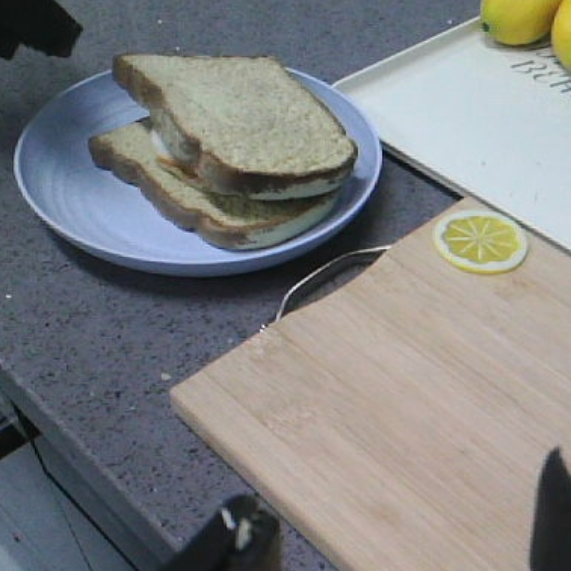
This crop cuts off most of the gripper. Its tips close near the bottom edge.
Tell me whether the cutting board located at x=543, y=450 is left or right of the end effector.

right

how far sideways is the sandwich from the tool tip
I need it in centimeters. Digits only. Positive means right.

-10.7

The sandwich is how far from the camera? I need it in centimeters. Digits only.

44.8

What's the depth to the cutting board? I need it in centimeters. Digits only.

35.9

